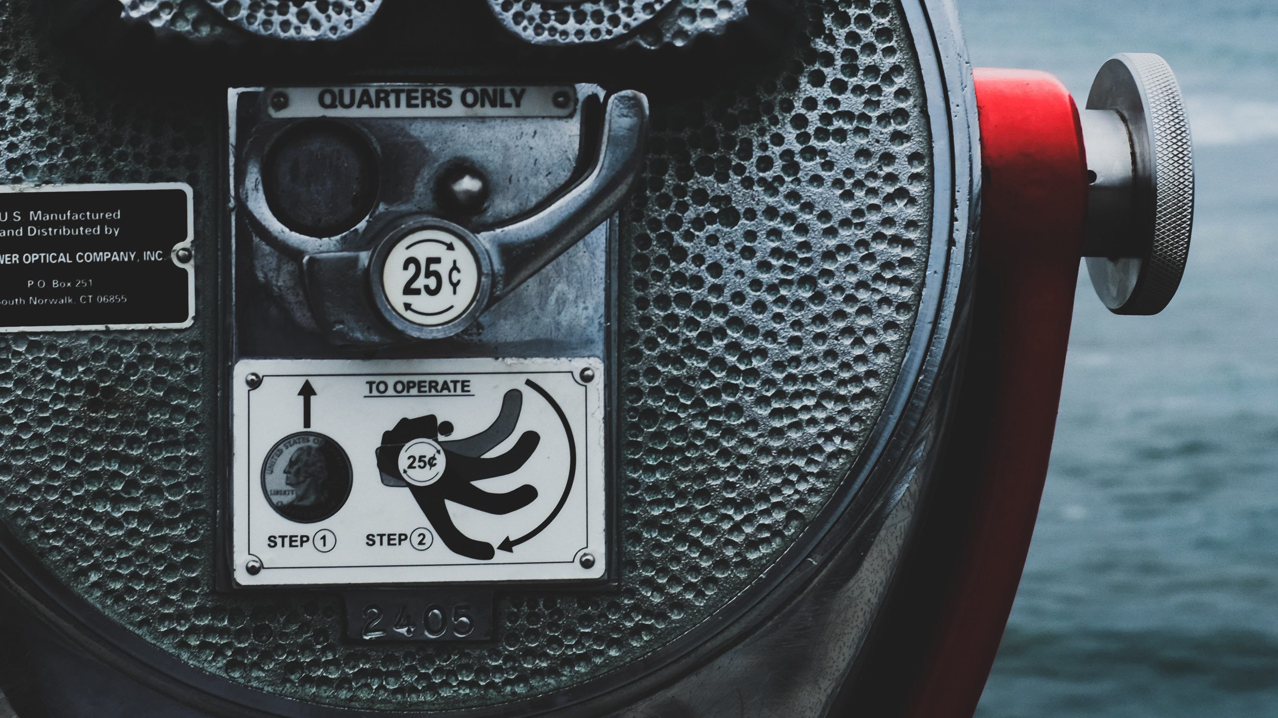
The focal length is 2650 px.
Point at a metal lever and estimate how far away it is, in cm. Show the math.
Pixel: (485, 247)
Opposite edges: (300, 267), (634, 184)
Apparent span = √((634 − 300)² + (267 − 184)²) = 344 px
Real span ≈ 8.6 cm
Depth = focal length × real span ÷ apparent span = 2650 × 8.6 ÷ 344 = 66.2 cm
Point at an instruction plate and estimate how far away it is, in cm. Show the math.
Pixel: (417, 472)
Opposite edges: (232, 475), (605, 466)
Apparent span = √((605 − 232)² + (475 − 466)²) = 373 px
Real span ≈ 9.6 cm
Depth = focal length × real span ÷ apparent span = 2650 × 9.6 ÷ 373 = 68.2 cm
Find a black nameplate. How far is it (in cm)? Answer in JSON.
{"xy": [58, 258], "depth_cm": 67.6}
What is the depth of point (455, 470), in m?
0.681
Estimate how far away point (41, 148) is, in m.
0.688
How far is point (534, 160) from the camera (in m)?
0.676
